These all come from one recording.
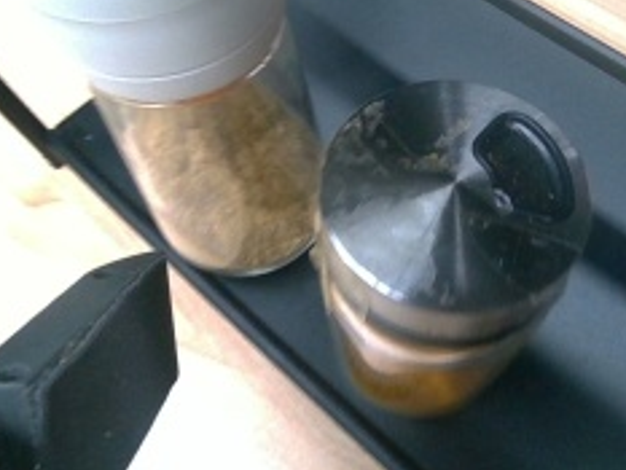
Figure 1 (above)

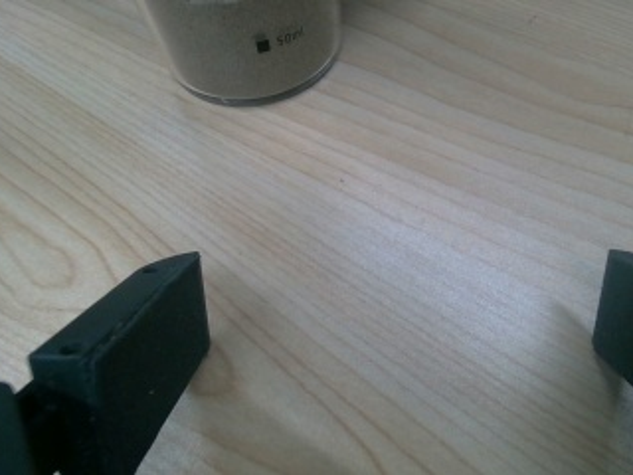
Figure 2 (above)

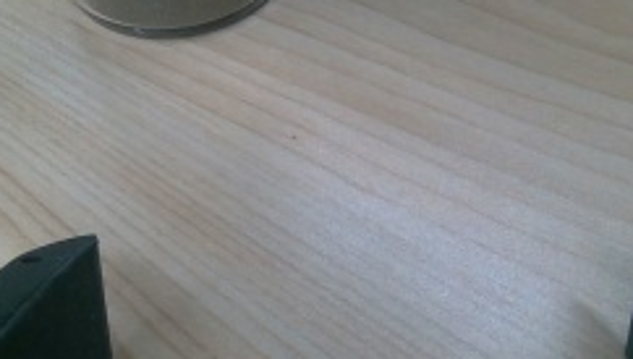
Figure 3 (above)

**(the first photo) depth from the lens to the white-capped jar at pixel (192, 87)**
It's about 5.6 inches away.

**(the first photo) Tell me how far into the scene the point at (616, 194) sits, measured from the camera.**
It's 9.2 inches away.

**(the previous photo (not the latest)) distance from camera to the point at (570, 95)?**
That's 6.2 inches.

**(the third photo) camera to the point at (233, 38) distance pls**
6.7 inches or so.

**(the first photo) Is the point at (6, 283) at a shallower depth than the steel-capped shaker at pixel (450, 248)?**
No.

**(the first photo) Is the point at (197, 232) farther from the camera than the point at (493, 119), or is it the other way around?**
the point at (197, 232)

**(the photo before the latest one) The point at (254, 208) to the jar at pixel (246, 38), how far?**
My estimate is 2.2 inches.

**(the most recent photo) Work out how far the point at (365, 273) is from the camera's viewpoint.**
5.1 inches, roughly.

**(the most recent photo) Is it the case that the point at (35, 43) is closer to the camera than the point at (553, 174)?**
No.

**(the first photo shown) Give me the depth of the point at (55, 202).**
That's 10.8 inches.

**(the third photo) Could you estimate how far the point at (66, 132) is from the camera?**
Close to 6.0 inches.

